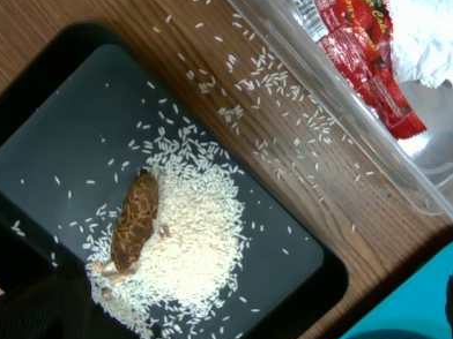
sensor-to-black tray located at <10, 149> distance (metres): 0.28
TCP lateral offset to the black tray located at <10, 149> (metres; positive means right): -0.20
